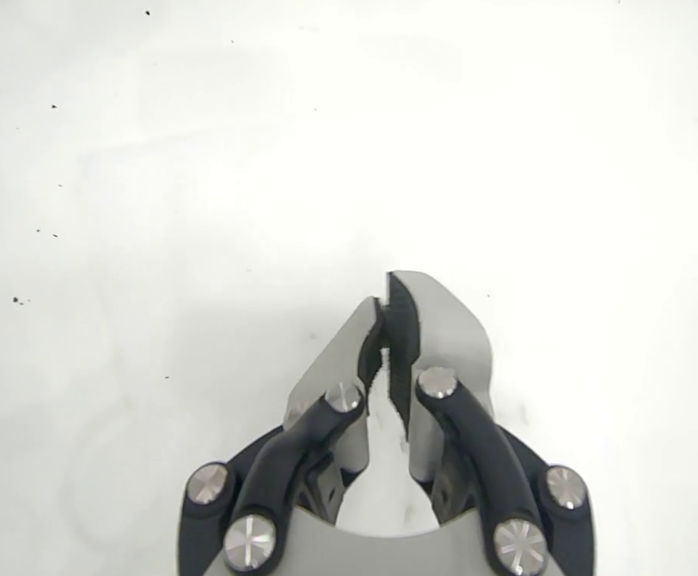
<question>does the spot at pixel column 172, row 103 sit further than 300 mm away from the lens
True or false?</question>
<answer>False.</answer>
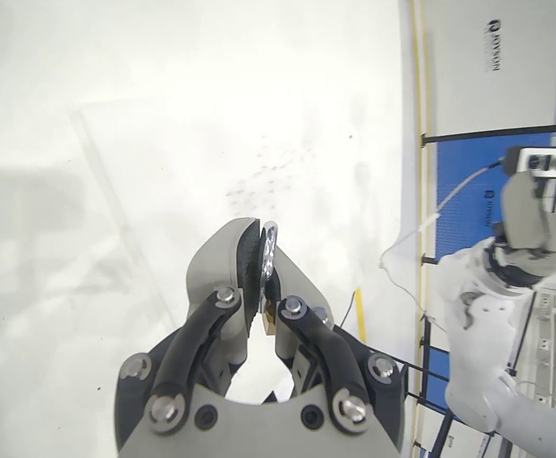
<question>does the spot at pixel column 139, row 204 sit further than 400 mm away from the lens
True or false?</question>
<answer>False.</answer>
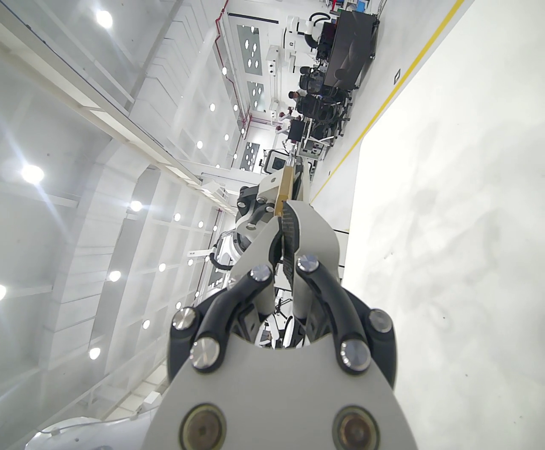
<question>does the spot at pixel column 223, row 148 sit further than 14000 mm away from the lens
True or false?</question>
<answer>False.</answer>
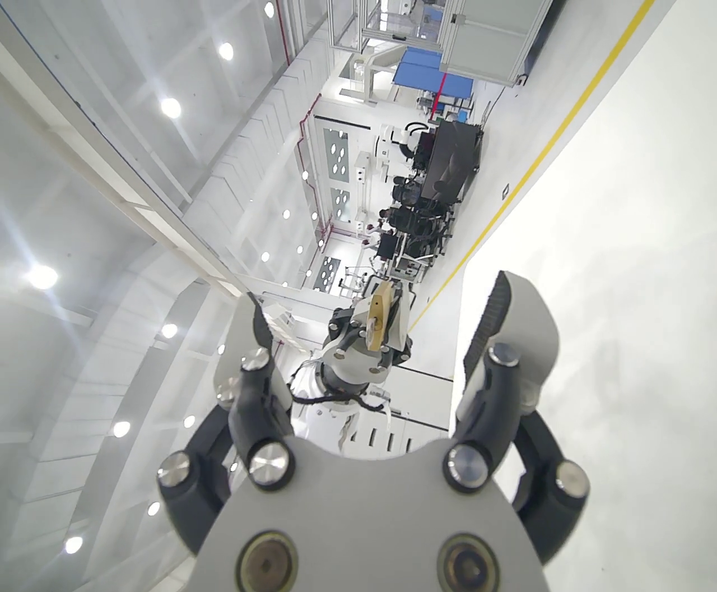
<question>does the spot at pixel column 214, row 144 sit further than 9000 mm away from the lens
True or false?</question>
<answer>False.</answer>
